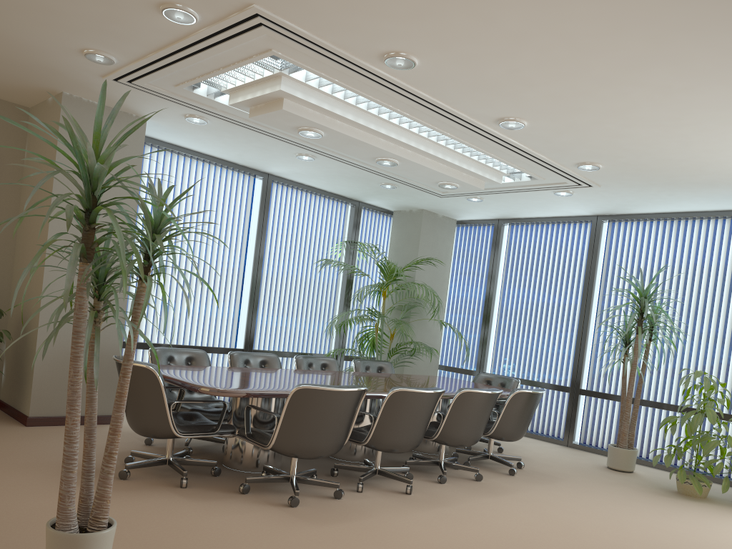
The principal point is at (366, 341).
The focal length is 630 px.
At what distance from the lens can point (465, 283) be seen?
32.0ft

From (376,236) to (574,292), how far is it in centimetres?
306

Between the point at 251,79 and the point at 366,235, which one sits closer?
the point at 251,79

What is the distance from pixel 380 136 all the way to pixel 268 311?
11.6ft

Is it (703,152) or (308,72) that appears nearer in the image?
(308,72)

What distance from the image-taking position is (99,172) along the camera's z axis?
218cm

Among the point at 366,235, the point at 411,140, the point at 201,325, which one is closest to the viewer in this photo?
the point at 411,140

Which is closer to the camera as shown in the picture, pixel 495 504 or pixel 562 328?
pixel 495 504

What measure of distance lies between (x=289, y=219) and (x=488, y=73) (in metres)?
4.66

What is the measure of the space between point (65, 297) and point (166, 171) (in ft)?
18.8

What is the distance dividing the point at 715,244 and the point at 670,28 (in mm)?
4674

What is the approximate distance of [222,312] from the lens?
313 inches

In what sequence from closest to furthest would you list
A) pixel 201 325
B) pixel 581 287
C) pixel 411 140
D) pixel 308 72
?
pixel 308 72 → pixel 411 140 → pixel 201 325 → pixel 581 287

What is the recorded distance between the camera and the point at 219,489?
4.51m

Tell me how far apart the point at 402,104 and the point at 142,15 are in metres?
1.97

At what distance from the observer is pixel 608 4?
3161mm

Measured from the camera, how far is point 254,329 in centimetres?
814

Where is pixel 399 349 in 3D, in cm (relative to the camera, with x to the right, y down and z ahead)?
(45, 10, 843)

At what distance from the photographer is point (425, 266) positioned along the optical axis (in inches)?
368

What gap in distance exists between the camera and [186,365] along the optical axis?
551cm

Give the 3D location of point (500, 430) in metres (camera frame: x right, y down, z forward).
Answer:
(1.30, 0.86, 6.08)

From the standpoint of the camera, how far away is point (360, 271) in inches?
333

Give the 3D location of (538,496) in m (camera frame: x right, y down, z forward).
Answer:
(1.49, 1.33, 5.43)
